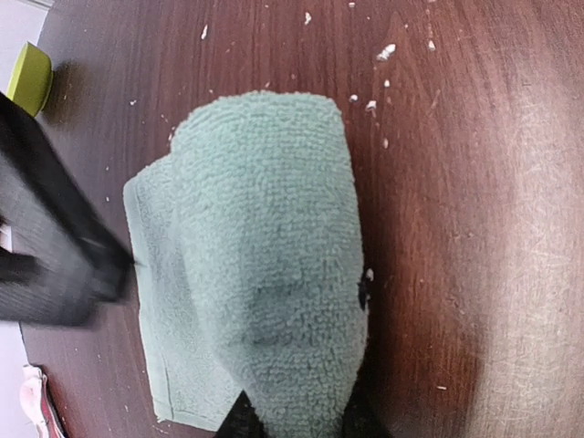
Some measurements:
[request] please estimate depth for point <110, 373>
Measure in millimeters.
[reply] Its depth is about 190 millimeters.
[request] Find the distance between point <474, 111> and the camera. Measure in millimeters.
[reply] Looks like 84 millimeters.
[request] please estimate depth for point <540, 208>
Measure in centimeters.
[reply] Looks like 7.6 centimeters.
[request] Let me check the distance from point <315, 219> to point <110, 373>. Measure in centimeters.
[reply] roughly 22.5 centimeters
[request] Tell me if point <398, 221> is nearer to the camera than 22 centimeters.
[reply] yes
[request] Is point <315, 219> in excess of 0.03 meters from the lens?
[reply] yes
